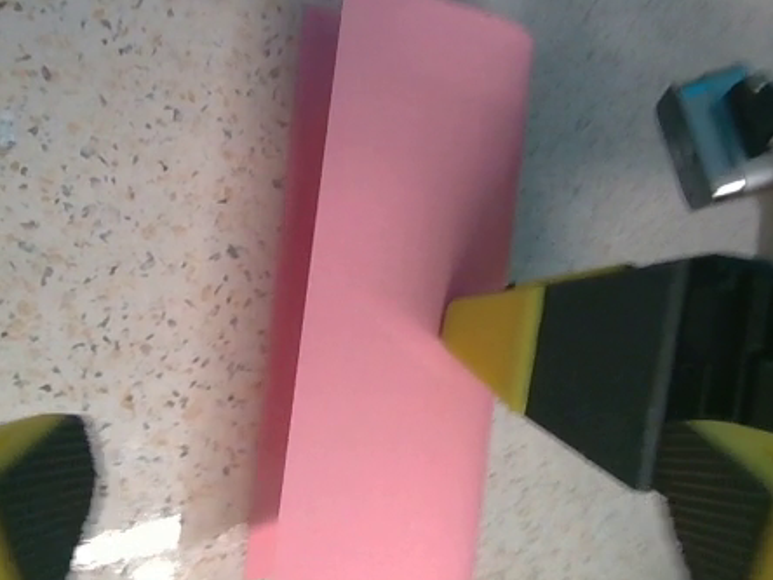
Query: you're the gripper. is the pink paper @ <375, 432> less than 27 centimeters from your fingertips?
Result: yes
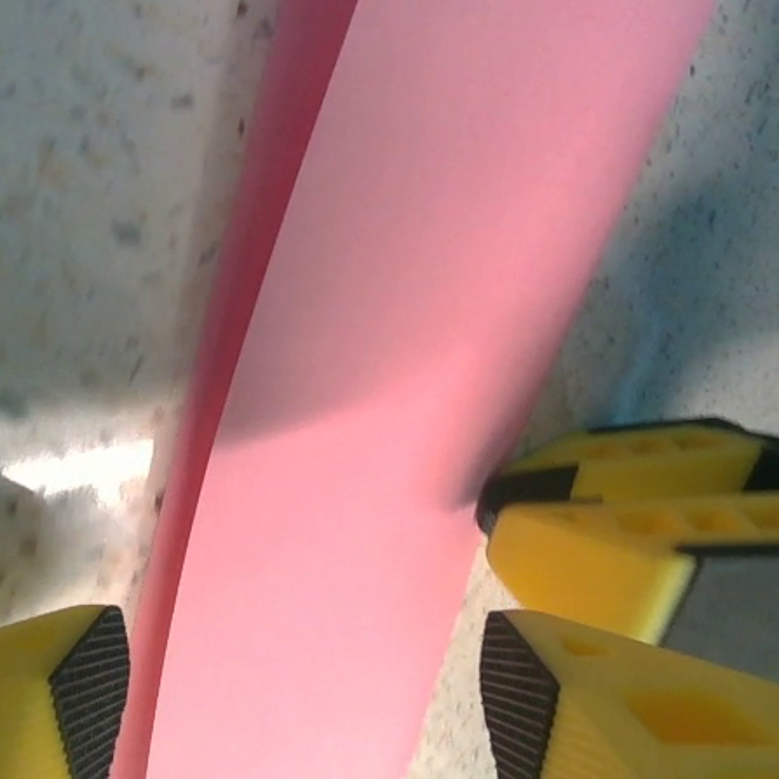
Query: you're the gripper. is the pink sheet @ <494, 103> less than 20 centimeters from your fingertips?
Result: yes
